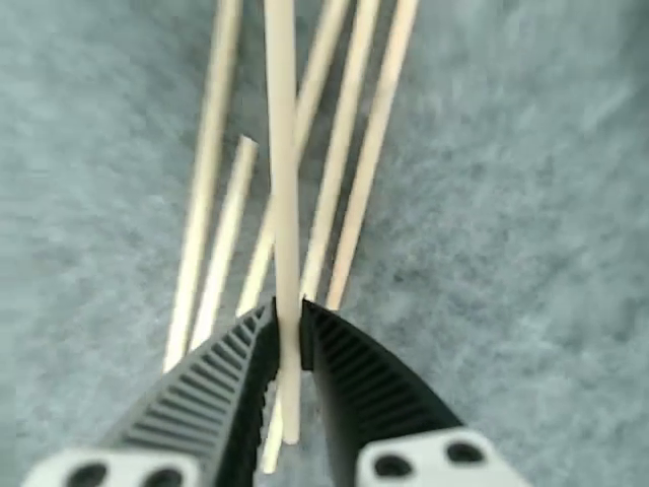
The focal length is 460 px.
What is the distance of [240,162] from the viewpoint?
155mm

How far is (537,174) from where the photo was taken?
0.152 metres

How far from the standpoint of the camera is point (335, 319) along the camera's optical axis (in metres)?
0.120

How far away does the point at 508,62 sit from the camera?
0.145m

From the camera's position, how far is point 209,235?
16.1 cm

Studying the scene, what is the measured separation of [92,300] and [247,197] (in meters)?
0.070

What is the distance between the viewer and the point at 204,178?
156 mm

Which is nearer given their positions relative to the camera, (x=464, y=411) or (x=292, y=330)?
(x=292, y=330)

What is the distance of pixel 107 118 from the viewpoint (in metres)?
0.155

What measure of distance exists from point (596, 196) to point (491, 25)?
0.065 meters

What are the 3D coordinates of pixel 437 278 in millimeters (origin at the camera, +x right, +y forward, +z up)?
(40, 161, -12)

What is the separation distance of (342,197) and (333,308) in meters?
0.040

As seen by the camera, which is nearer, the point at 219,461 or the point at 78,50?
the point at 219,461

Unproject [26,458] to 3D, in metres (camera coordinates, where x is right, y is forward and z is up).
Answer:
(-0.120, 0.185, -0.087)

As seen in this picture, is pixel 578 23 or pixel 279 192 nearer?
pixel 279 192

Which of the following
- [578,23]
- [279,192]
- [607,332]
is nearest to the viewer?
[279,192]

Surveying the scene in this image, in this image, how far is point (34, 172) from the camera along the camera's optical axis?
0.161m

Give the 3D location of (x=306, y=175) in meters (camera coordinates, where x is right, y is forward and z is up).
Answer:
(-0.005, 0.155, 0.024)

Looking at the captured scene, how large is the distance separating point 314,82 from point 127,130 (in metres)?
0.065

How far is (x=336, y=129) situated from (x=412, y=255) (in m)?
0.050

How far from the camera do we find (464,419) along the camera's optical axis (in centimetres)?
17.1

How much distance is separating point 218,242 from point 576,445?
0.152 meters

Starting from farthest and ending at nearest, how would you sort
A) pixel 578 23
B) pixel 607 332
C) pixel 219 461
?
pixel 607 332 > pixel 578 23 > pixel 219 461
